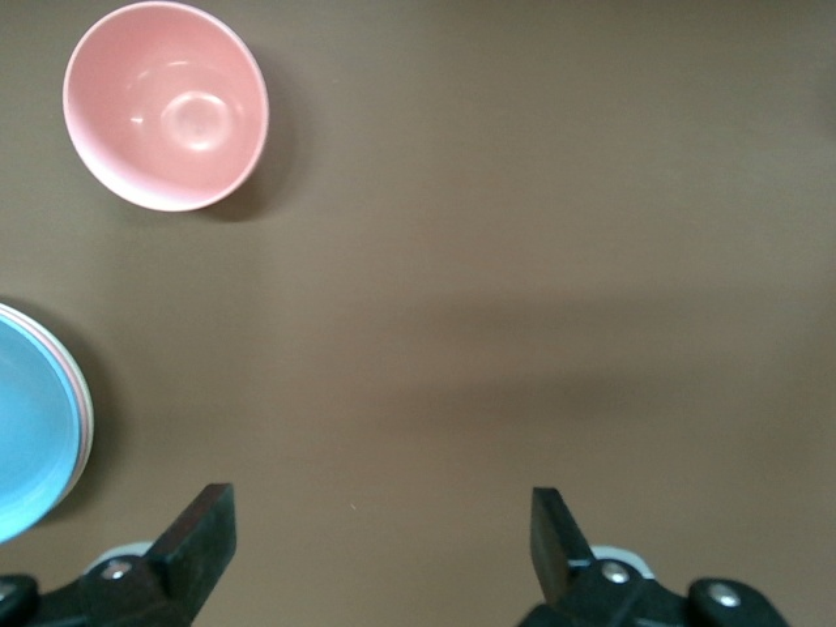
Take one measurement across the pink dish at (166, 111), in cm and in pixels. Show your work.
True size ≈ 14.0 cm
Edge pixels: (63, 106), (268, 106)
Apparent size = 268 − 63 = 205 px
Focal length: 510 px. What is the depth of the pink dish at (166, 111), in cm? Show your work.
Distance from the camera = focal length × true size / apparent size = 510 × 14.0 / 205 = 34.8 cm
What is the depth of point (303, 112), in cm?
39.7
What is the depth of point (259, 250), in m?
0.41
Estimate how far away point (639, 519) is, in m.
0.46
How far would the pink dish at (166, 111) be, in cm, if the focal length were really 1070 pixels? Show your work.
Distance from the camera = focal length × true size / apparent size = 1070 × 14.0 / 205 = 73.1 cm
